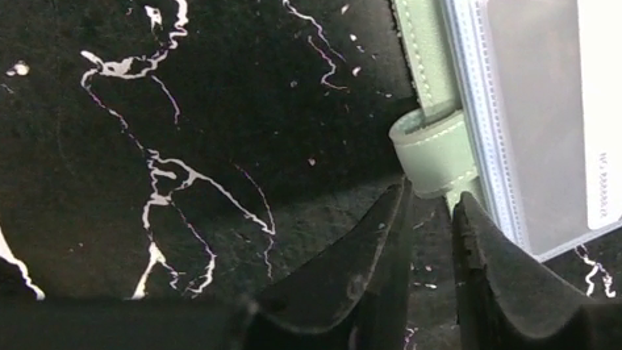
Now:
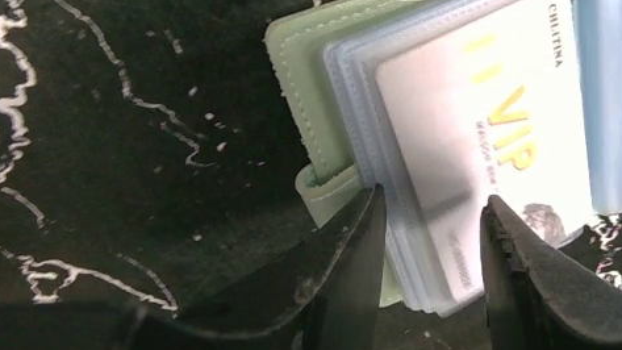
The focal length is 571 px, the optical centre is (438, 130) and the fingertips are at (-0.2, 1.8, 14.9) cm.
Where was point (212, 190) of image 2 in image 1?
[337, 114]
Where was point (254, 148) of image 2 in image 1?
[385, 77]
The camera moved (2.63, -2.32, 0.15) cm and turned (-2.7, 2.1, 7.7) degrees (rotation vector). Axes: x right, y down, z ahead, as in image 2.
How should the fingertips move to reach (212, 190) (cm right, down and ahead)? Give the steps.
In image 1: (337, 114)
Lens distortion: small
With the camera's turn undone = (337, 114) rotated by (2.7, -2.1, -7.7) degrees = (312, 102)
Parallax in x = 312 - 212 = 100 px
Pixels from centre = 312 - 438 = -126 px
Depth = (focal length * move right - pixels from centre * move ahead) / parallax = (571 * 2.63 - (-126) * 0.15) / 100 = (1501.73 - (-18.9)) / 100 = 1520.63 / 100 = 15.2 cm
Right of the camera = (x - centre x) * depth / focal length = (212 - 438) * 15.2 / 571 = -6.0 cm
Down from the camera = (y - centre y) * depth / focal length = (190 - 130) * 15.2 / 571 = 1.6 cm
Offset = (right, down, depth) - fingertips = (-6.0, 1.6, 15.2) - (-0.2, 1.8, 14.9) = (-5.8, -0.2, 0.3) cm
Between the fingers? no
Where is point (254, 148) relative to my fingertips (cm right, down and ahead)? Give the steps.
In image 1: (385, 77)
Lens distortion: small
With the camera's turn undone = (385, 77) rotated by (2.7, -2.1, -7.7) degrees = (355, 59)
Parallax in x = 355 - 254 = 101 px
Pixels from centre = 355 - 438 = -83 px
Depth = (focal length * move right - pixels from centre * move ahead) / parallax = (571 * 2.63 - (-83) * 0.15) / 101 = (1501.73 - (-12.45)) / 101 = 1514.18 / 101 = 15.0 cm
Right of the camera = (x - centre x) * depth / focal length = (254 - 438) * 15.0 / 571 = -4.8 cm
Down from the camera = (y - centre y) * depth / focal length = (148 - 130) * 15.0 / 571 = 0.5 cm
Offset = (right, down, depth) - fingertips = (-4.8, 0.5, 15.0) - (-0.2, 1.8, 14.9) = (-4.6, -1.3, 0.1) cm
Between the fingers? maybe
